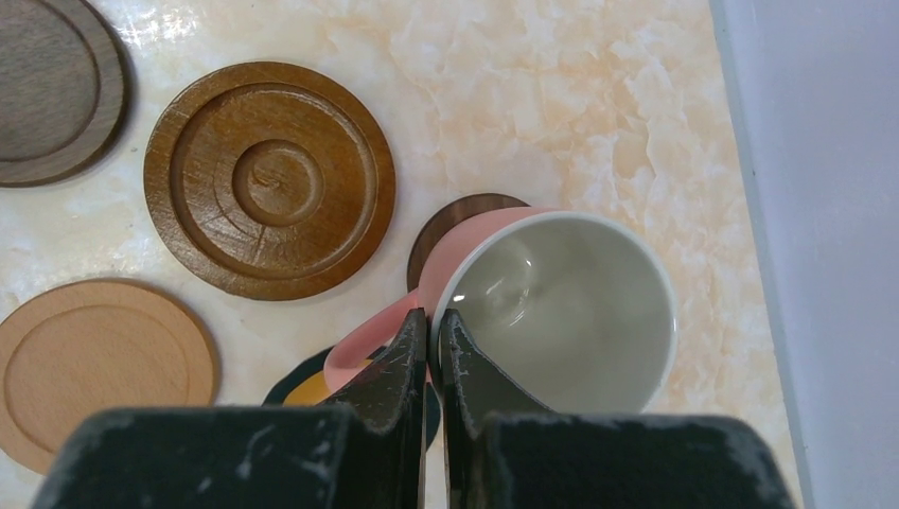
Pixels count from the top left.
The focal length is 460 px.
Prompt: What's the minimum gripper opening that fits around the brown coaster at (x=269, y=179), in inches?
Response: 4 in

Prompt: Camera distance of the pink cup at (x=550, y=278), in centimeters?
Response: 19 cm

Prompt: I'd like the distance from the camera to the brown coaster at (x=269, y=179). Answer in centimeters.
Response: 21 cm

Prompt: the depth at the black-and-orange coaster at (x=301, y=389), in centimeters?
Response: 23 cm

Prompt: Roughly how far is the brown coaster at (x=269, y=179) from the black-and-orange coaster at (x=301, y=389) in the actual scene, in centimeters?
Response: 10 cm

